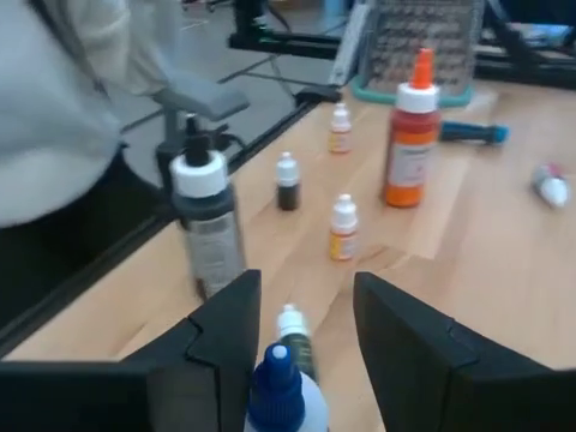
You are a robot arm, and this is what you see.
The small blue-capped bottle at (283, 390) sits 0.030 metres from the gripper's fingertips.
